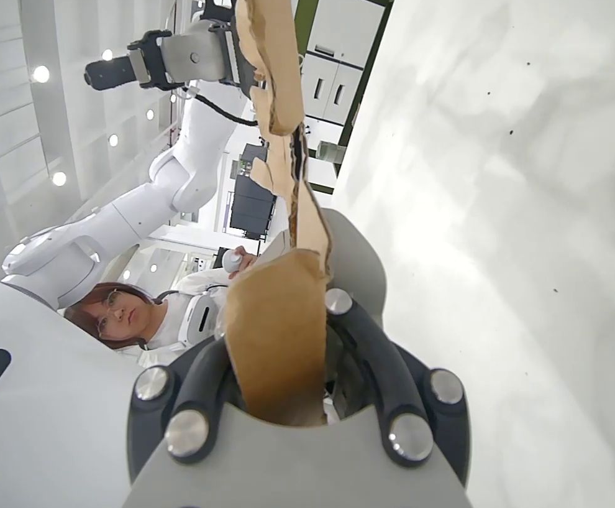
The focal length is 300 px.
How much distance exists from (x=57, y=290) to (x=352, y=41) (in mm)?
1282

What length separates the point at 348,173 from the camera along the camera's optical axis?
0.630 m

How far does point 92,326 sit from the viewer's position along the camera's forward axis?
0.794 meters

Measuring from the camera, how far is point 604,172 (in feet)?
0.485

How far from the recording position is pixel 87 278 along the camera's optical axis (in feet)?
1.722

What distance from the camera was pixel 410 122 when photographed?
14.96 inches

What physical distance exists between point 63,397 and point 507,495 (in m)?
0.449

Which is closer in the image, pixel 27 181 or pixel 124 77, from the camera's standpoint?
pixel 124 77

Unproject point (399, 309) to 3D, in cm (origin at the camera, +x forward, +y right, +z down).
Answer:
(36.2, 10.8, 6.6)

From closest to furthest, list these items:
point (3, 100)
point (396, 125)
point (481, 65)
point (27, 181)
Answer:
1. point (481, 65)
2. point (396, 125)
3. point (3, 100)
4. point (27, 181)

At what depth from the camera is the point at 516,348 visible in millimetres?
197

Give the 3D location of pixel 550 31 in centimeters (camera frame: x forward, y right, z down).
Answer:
(18.2, 17.4, -15.8)

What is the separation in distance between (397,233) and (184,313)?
2.321 feet

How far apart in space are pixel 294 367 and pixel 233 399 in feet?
0.054

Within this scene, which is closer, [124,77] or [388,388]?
[388,388]

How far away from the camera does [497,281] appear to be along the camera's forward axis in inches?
8.61

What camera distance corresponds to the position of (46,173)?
3857 millimetres

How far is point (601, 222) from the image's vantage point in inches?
5.86

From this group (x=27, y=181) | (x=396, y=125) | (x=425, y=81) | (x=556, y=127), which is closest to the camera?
(x=556, y=127)

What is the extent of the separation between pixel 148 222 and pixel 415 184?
18.31 inches

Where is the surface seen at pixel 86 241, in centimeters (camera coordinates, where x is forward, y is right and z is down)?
(50.8, -38.9, -2.2)

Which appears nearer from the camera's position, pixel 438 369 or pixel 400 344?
pixel 438 369

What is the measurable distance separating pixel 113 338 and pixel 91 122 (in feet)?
16.056
